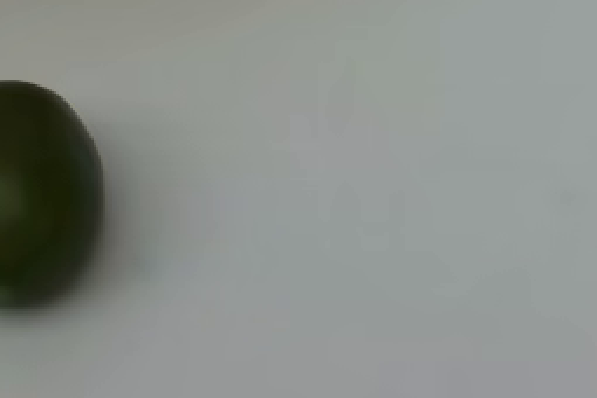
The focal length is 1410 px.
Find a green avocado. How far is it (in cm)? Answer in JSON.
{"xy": [5, 190], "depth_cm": 40.9}
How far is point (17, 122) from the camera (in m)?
0.426
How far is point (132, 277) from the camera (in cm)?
44.2
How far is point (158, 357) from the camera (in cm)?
42.1
